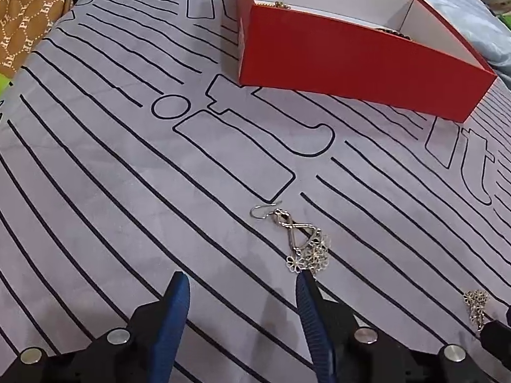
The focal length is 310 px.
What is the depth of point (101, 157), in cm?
16.4
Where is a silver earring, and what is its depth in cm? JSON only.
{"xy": [311, 255], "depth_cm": 15.3}
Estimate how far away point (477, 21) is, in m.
0.443
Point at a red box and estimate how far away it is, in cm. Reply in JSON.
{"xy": [325, 43], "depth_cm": 18.1}
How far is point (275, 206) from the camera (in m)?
0.166
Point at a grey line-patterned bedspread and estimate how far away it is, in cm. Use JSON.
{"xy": [122, 163], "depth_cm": 16.4}
